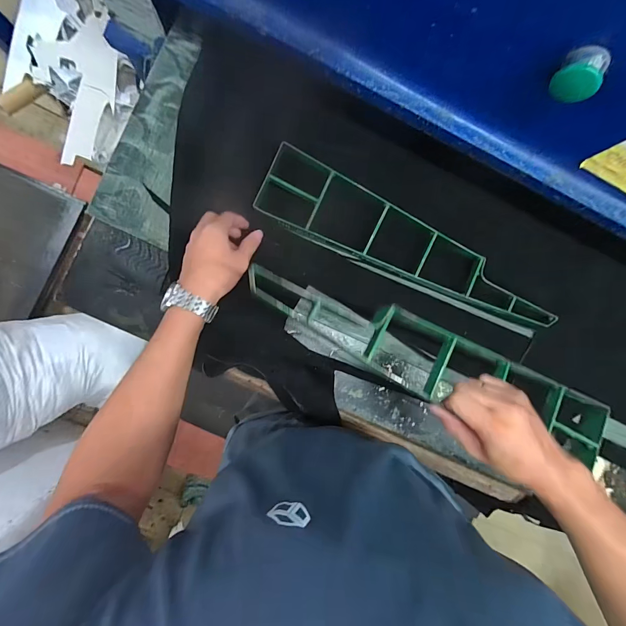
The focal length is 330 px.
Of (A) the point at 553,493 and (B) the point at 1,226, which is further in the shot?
(B) the point at 1,226

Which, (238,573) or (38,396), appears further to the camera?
(38,396)

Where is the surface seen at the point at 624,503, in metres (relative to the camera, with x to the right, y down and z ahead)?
(0.557, 0.340, 0.582)

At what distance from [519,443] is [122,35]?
2.638ft

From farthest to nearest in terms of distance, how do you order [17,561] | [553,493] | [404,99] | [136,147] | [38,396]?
[38,396], [136,147], [404,99], [553,493], [17,561]

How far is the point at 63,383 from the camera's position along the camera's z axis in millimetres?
1142

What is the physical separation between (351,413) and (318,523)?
30.4cm

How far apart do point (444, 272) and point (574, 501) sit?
0.310 m

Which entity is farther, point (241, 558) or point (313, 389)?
point (313, 389)

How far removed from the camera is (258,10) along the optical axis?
1.255 feet

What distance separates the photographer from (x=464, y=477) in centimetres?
54.4

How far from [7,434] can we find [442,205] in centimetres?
138.0

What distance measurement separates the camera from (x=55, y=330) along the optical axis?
1142mm

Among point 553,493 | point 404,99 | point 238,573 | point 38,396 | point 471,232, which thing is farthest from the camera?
point 38,396

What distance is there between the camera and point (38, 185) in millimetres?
1300

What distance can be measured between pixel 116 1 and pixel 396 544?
29.38 inches

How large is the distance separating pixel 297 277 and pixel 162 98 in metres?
0.334

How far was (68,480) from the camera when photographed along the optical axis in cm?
31.0

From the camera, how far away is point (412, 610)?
180 mm

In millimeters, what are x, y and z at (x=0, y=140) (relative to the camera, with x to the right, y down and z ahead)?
(-1304, -718, 1357)

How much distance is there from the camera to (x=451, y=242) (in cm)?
49.3

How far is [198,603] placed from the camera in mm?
171

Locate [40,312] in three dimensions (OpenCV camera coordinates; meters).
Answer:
(-1.148, -0.001, 1.373)
